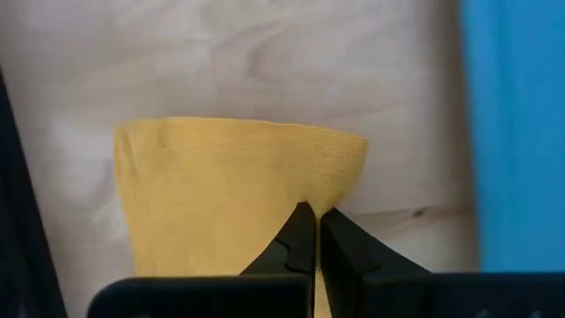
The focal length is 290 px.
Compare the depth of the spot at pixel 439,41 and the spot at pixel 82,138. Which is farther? the spot at pixel 82,138
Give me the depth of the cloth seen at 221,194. 143 mm
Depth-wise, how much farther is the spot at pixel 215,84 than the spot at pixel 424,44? 22 mm
